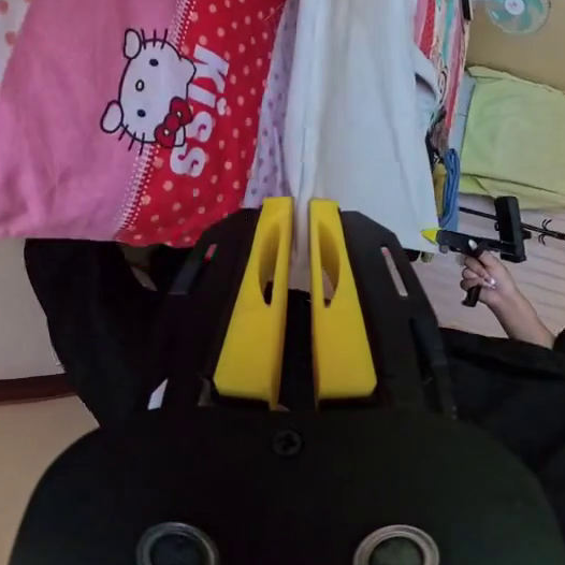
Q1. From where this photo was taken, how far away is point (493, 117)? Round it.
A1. 1.9 m

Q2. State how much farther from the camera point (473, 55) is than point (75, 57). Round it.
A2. 1.6 m

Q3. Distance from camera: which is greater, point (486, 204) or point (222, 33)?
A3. point (486, 204)

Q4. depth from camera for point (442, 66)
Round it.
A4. 0.9 m

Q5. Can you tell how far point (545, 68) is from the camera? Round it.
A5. 1.4 m

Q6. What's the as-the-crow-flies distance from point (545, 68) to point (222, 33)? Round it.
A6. 2.9 m

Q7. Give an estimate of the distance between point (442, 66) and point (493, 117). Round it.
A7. 1.6 m

